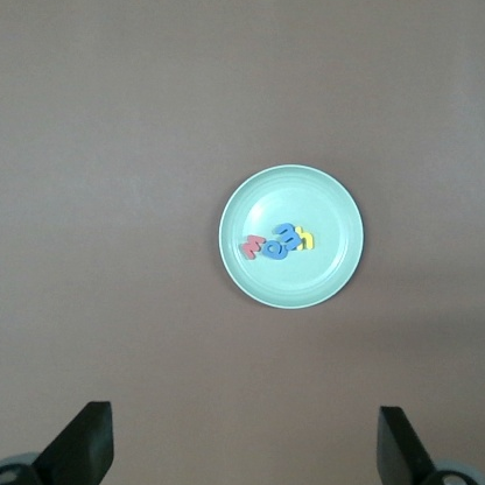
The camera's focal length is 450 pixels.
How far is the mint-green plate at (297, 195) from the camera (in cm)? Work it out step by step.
Physical size ≈ 20.0 cm
Edge pixels: (291, 164), (291, 308)
Apparent size = 308 - 164 = 144 px
Distance = focal length · physical size / apparent size = 450 · 20.0 / 144 = 62.5 cm
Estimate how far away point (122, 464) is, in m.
0.686
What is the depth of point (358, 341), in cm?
66.7
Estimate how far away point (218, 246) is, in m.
0.656
